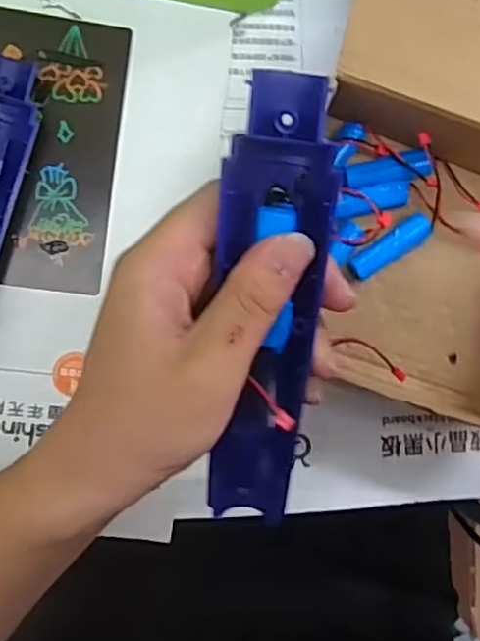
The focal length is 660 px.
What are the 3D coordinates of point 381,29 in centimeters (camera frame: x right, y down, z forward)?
(7.4, -15.2, 33.2)

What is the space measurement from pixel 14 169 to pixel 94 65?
0.072 meters

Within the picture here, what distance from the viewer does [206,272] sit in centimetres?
23.6

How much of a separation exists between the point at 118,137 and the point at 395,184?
0.153 meters

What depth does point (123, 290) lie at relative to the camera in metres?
0.228

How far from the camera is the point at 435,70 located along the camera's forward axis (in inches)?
13.10

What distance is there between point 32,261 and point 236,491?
0.555ft

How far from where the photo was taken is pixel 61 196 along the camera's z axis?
0.355 metres

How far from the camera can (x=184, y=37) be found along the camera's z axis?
357mm

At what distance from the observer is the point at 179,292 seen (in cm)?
22.6

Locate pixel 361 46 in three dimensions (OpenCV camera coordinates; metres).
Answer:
(0.062, -0.140, 0.325)

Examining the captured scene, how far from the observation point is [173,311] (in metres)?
0.225

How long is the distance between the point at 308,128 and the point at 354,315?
17.3 cm

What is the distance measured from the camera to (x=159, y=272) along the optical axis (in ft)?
0.729

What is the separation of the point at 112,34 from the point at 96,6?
1.7 centimetres

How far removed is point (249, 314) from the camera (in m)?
0.219

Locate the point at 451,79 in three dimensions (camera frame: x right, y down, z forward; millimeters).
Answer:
(111, -127, 334)
